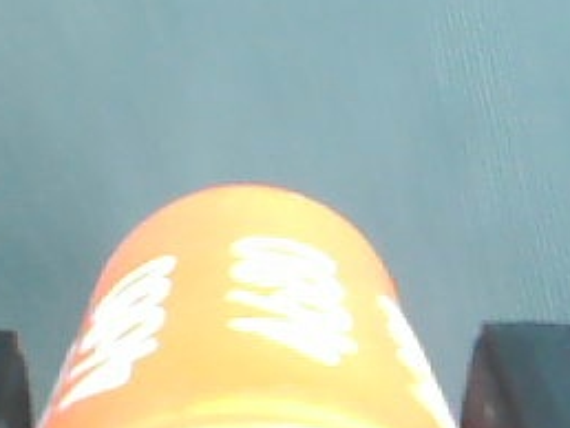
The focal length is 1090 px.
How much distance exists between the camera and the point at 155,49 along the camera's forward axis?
0.324 meters

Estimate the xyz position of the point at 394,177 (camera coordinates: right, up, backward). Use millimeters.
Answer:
(32, 11, -324)

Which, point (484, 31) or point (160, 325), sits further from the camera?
point (484, 31)

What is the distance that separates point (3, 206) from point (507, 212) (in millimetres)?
145

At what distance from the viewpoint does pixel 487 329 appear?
0.370 feet

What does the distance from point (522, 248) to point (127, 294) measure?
8.47 inches

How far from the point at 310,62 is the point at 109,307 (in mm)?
216

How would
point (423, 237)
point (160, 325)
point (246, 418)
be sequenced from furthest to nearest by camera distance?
point (423, 237) > point (160, 325) > point (246, 418)

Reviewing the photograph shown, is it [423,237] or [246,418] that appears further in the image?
[423,237]

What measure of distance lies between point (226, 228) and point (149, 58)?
0.645 feet

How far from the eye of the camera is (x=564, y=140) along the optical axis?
1.107 feet

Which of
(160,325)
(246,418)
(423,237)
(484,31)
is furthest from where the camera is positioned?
(484,31)

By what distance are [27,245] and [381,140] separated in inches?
4.26

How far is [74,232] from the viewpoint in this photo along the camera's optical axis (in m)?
0.298

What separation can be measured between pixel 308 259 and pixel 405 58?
22.1cm

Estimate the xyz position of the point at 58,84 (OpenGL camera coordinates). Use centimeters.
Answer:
(-6.6, 3.7, -31.3)

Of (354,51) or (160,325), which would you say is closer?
(160,325)

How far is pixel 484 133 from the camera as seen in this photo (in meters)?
0.334

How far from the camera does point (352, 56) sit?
33.6 centimetres

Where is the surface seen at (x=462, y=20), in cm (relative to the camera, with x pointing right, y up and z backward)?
(5.7, 6.2, -34.7)

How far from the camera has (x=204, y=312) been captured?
0.113 metres

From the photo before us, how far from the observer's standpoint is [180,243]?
0.437 feet

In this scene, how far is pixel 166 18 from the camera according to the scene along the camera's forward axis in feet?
1.078
